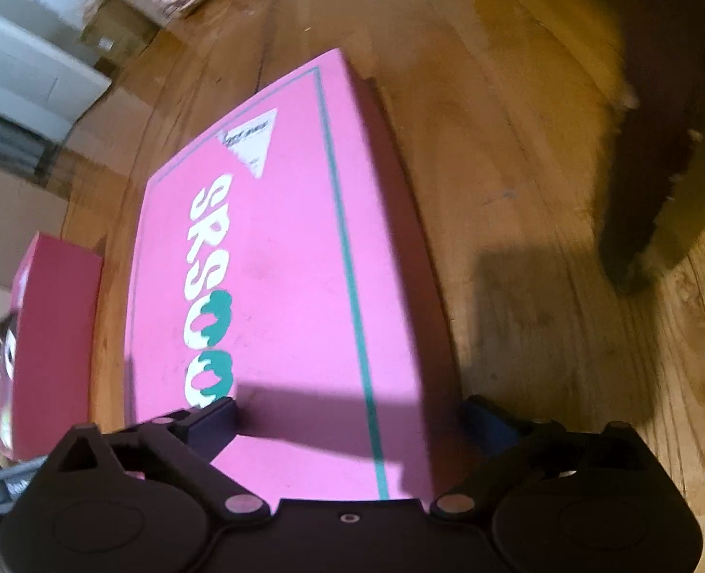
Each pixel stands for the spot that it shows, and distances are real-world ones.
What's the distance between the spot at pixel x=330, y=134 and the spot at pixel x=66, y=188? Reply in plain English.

Just about 107.0cm.

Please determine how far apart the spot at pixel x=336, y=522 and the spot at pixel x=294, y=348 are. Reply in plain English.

About 8.6cm.

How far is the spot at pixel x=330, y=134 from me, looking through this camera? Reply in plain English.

Estimated at 16.2cm.

